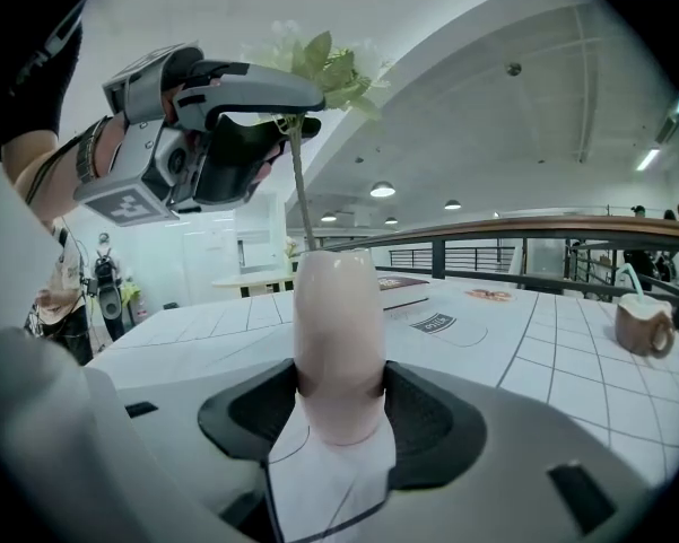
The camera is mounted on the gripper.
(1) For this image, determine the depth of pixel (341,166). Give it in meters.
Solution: 3.676 meters
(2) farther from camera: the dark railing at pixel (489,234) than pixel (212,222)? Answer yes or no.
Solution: no
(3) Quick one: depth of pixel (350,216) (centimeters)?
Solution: 569.6 centimeters
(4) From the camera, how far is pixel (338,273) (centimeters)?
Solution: 8.3 centimeters
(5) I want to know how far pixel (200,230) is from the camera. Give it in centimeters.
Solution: 272.1 centimeters
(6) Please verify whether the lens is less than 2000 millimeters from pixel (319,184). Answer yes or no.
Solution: no
